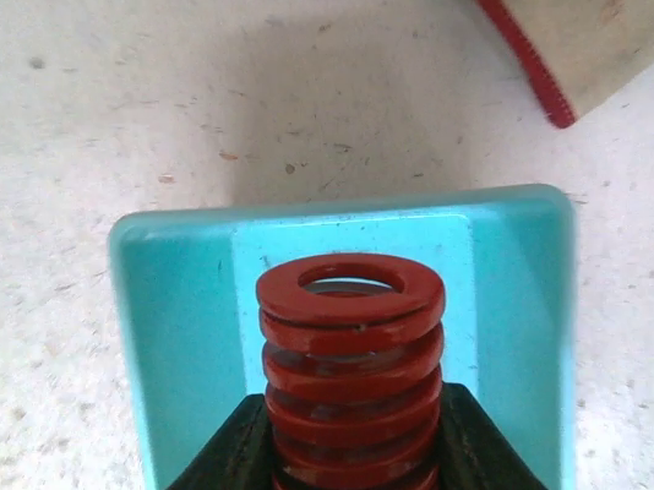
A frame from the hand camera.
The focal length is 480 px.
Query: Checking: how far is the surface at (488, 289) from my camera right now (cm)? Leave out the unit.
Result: 16.6
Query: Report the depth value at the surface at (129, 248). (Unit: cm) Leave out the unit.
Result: 11.6
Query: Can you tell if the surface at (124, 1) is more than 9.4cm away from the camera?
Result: yes
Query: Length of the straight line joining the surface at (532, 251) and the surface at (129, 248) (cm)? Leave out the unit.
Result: 10.3
